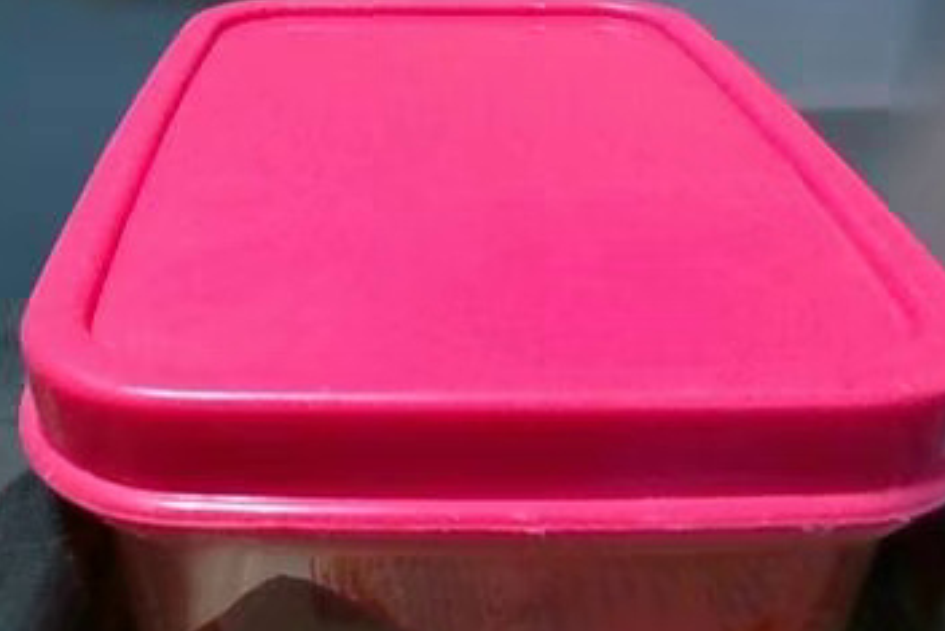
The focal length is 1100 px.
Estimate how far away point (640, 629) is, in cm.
7.1
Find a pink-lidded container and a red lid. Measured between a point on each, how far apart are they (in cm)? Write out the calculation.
Pink-lidded container: pixel (495, 382), depth ≈ 6.2 cm
Red lid: pixel (406, 261), depth ≈ 7.6 cm
Gap in the image plane ≈ 0.9 cm
Depth gap = 7.6 - 6.2 = 1.4 cm
Straight-line distance = √(gap in the image plane² + depth gap²) = √(0.9² + 1.4²) = 1.7 cm
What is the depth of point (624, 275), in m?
0.07
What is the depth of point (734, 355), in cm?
6.4
